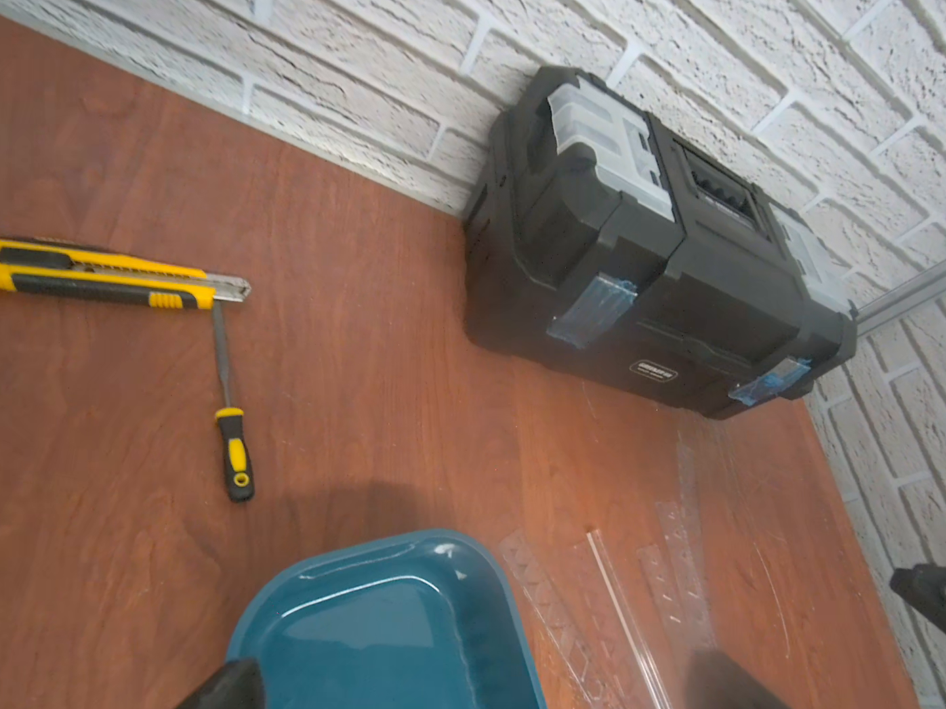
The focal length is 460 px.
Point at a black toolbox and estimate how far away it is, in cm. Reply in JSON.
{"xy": [645, 277], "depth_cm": 37.3}
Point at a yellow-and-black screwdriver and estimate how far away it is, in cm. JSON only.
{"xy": [238, 475], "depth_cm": 29.3}
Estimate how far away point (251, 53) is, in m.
0.418
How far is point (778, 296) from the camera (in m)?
0.416
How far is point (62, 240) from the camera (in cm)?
31.8
